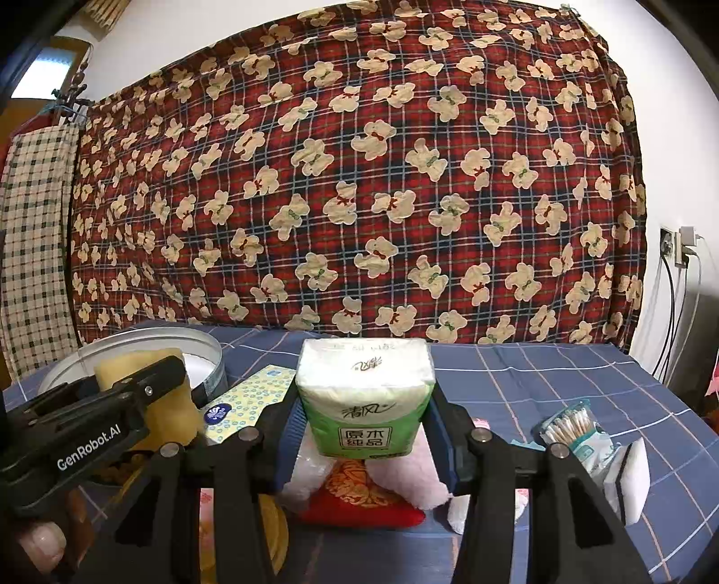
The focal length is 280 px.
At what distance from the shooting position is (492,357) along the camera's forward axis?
42.8 cm

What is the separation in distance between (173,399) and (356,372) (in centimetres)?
12.1

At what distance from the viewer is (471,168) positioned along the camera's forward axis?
1.333ft

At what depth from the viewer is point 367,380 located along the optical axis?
0.091 meters

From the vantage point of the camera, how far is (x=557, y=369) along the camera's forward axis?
364mm

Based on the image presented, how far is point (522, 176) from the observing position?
0.403 meters

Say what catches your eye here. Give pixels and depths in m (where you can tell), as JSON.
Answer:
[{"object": "red embroidered pouch", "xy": [359, 499], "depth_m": 0.147}, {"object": "white sponge block", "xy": [634, 481]}, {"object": "patterned tissue packet", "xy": [252, 399], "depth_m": 0.216}, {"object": "pink towel", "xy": [417, 484], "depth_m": 0.147}, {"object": "green-and-white tissue pack", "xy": [364, 399], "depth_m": 0.090}]

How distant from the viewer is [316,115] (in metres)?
0.404

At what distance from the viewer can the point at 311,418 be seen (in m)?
0.100

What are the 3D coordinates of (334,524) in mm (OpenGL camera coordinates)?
(-19, -138, -138)

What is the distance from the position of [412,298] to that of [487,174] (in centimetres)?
26.7

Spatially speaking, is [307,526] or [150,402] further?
[307,526]

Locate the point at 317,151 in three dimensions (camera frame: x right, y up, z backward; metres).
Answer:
(-0.079, 0.274, -0.417)

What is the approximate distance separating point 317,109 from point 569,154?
0.488 metres

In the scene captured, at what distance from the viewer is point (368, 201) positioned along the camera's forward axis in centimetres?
44.2

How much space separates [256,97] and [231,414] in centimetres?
58.3

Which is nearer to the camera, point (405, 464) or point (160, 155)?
point (405, 464)

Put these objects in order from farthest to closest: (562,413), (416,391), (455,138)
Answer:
1. (455,138)
2. (562,413)
3. (416,391)
